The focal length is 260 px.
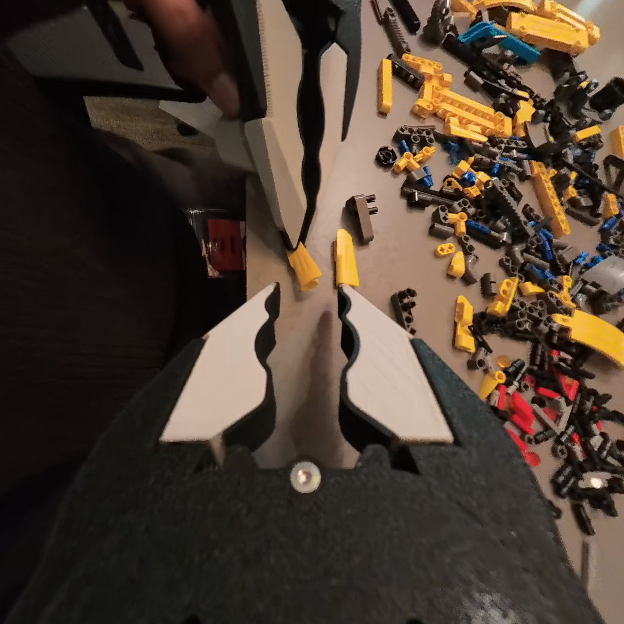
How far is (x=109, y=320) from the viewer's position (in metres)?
0.139

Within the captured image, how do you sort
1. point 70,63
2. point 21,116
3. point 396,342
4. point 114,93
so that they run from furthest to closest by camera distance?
point 114,93, point 70,63, point 21,116, point 396,342

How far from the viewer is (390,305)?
0.571 feet

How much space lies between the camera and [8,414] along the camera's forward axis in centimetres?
10.6

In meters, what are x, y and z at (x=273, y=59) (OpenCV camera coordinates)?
(-0.016, -0.105, 0.109)

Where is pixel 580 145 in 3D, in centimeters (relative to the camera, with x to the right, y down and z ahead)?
(26.5, -16.4, 25.8)

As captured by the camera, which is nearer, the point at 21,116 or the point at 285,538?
the point at 285,538

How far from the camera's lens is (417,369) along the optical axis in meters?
0.082

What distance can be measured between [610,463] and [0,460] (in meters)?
0.330

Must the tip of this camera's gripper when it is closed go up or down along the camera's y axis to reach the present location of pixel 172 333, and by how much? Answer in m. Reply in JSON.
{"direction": "down", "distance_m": 0.029}

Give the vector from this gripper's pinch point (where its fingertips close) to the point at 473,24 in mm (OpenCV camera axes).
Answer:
(164, -278, 114)

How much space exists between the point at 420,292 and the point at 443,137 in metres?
0.143

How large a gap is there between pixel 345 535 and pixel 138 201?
0.705 feet

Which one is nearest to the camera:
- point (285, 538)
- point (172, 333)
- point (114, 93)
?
point (285, 538)

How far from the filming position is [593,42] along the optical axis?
0.287 metres

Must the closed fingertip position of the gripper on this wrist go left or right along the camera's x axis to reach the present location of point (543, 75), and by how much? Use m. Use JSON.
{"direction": "right", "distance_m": 0.252}

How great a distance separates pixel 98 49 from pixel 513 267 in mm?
372

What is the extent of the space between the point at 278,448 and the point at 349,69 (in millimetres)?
210

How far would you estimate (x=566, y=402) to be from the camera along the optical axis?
177 mm

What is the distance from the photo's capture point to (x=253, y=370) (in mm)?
82

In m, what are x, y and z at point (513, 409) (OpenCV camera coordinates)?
(0.131, 0.064, 0.171)

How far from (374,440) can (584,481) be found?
19.7 centimetres

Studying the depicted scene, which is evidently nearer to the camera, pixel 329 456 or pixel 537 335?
pixel 329 456

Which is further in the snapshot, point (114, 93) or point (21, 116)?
point (114, 93)

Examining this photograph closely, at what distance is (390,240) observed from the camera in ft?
0.616

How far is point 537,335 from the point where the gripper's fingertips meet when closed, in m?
0.168

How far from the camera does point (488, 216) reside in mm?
205
